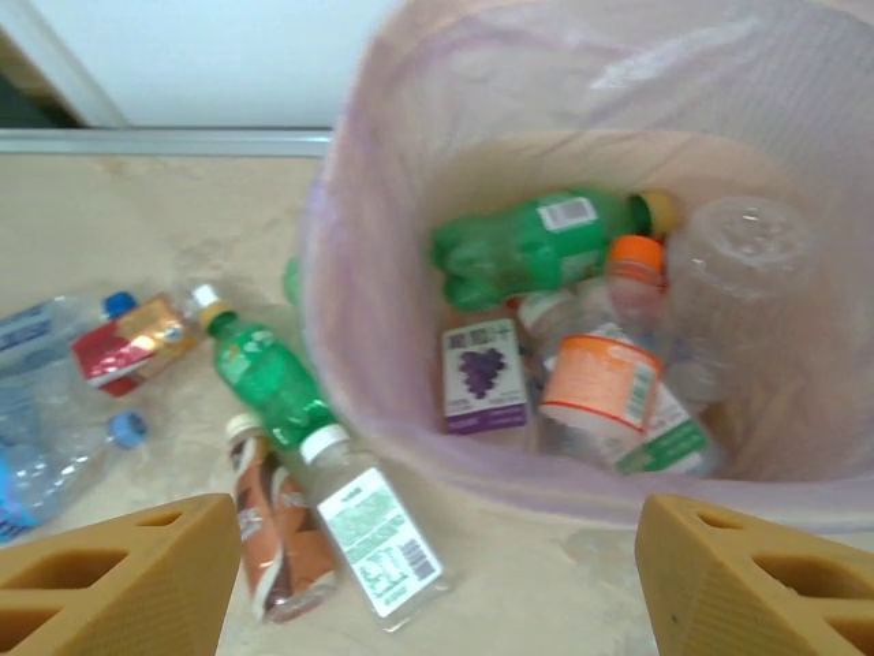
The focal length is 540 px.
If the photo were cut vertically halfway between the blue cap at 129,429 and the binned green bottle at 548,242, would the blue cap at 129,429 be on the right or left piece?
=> left
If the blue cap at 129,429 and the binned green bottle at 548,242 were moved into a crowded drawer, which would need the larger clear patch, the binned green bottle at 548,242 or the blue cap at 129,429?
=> the binned green bottle
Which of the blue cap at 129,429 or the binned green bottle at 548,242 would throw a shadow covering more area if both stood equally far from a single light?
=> the binned green bottle
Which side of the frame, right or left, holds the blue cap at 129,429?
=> left
